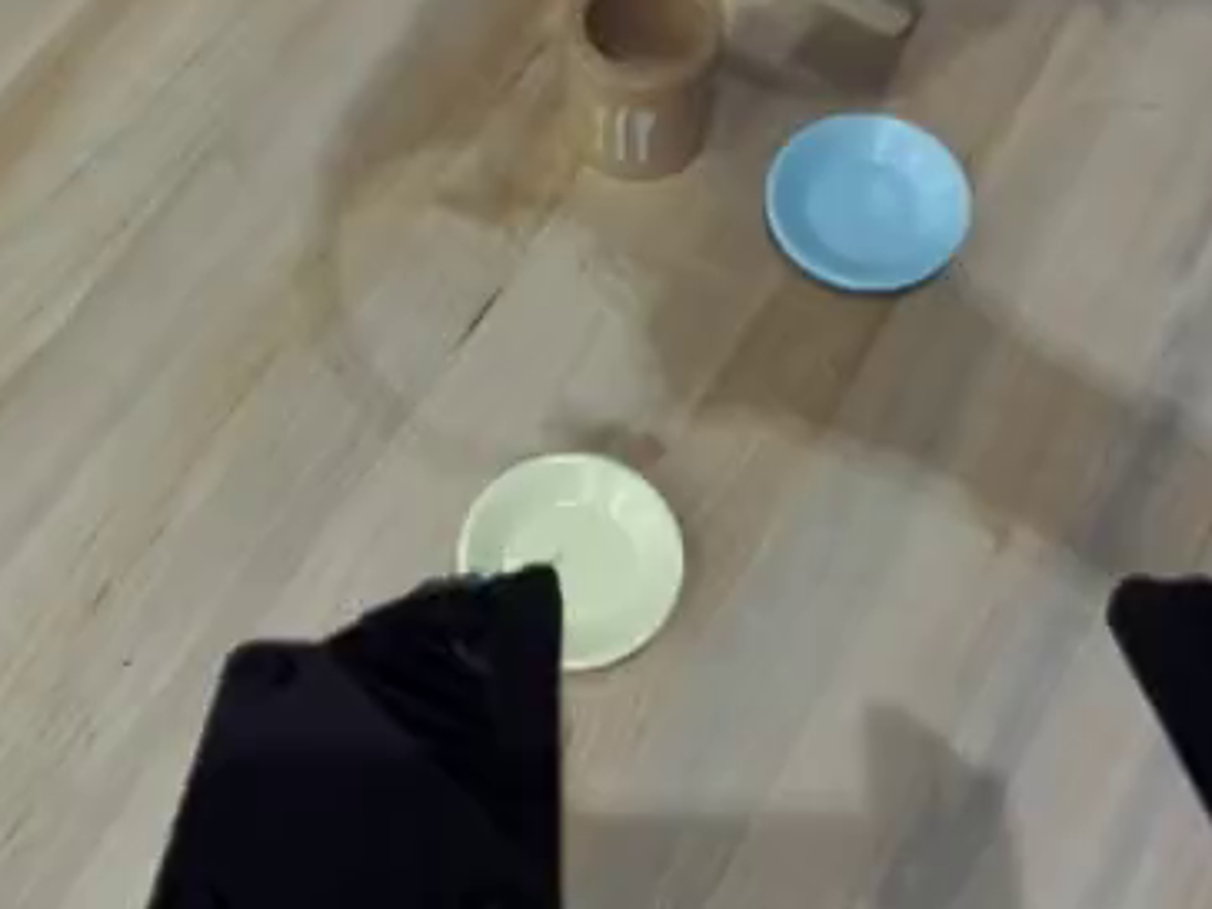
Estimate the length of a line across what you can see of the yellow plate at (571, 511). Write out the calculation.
Actual size ~ 7.9 cm
Edges: (501, 477), (661, 627)
Apparent size = sqrt((661 - 501)**2 + (627 - 477)**2) = 219 px
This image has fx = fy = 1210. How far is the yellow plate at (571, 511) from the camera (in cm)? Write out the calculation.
Distance from the camera = focal length * actual size / apparent size = 1210 * 7.9 / 219 = 43.6 cm
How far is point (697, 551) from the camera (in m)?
0.436
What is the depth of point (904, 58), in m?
0.506
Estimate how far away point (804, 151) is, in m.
0.481
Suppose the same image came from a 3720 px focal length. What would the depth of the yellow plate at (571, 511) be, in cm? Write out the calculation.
Distance from the camera = focal length * actual size / apparent size = 3720 * 7.9 / 219 = 134.2 cm
